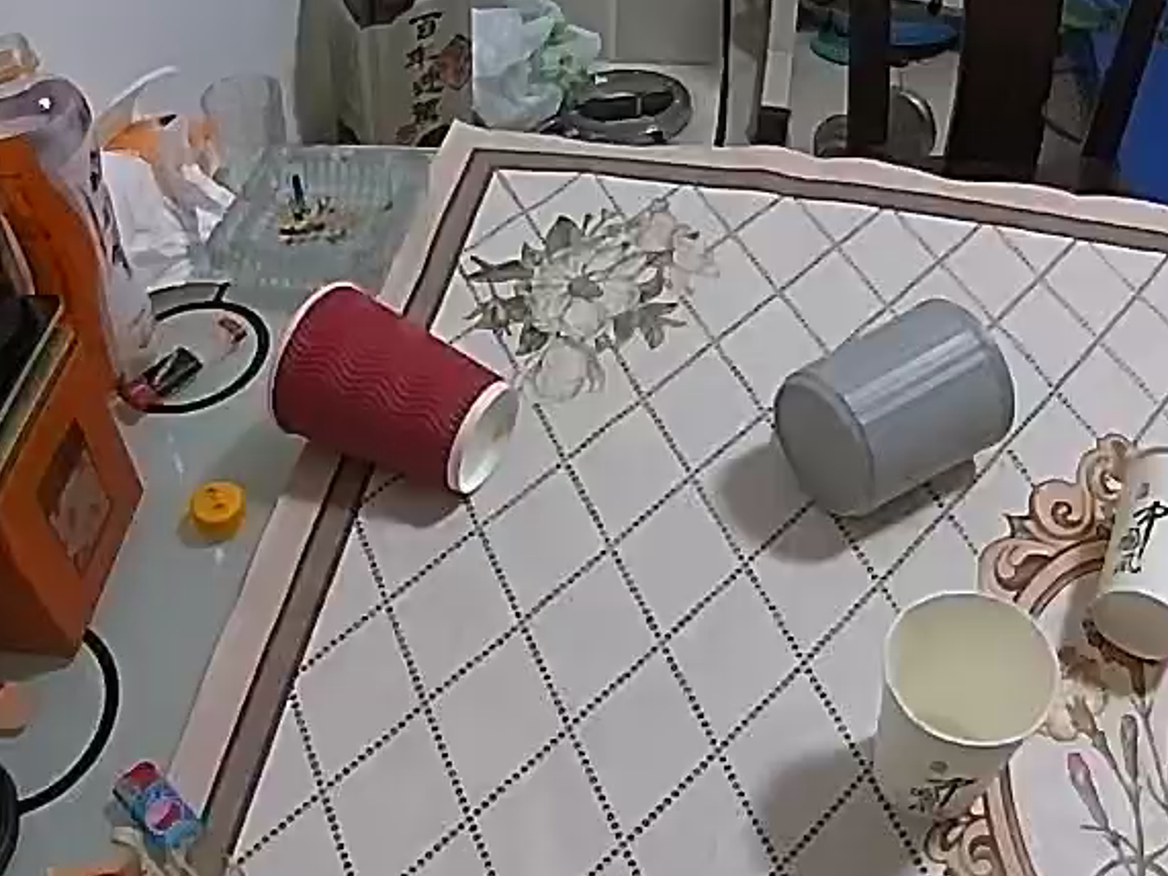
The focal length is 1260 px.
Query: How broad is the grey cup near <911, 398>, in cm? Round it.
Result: I'd say 8 centimeters.
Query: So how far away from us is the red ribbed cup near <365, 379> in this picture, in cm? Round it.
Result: It's roughly 62 centimeters from the lens.
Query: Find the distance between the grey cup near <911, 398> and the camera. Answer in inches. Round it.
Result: Close to 23 inches.
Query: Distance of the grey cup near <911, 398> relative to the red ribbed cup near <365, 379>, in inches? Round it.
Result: That's roughly 11 inches.
